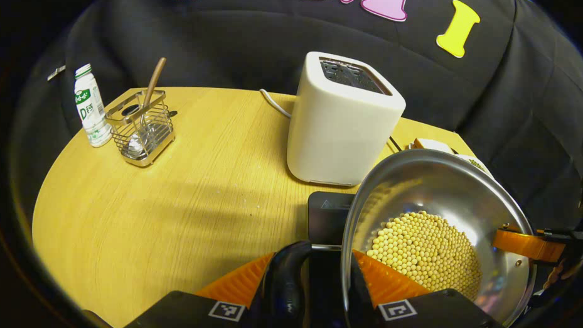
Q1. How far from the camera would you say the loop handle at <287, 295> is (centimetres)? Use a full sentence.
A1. The loop handle at <287, 295> has a depth from the camera of 8.6 cm.

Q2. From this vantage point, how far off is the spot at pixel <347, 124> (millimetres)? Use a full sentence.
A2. The estimated depth of the spot at pixel <347, 124> from the camera is 205 mm.

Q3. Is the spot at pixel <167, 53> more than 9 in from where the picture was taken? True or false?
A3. true

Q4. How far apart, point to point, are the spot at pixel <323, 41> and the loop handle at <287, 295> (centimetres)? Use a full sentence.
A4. A straight line from the spot at pixel <323, 41> to the loop handle at <287, 295> would be 62.3 cm long.

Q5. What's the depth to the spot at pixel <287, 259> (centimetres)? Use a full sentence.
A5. In this image, the depth of the spot at pixel <287, 259> is roughly 11.6 cm.

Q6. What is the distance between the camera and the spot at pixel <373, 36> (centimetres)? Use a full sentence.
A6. The camera sees the spot at pixel <373, 36> at a depth of 44.4 cm.

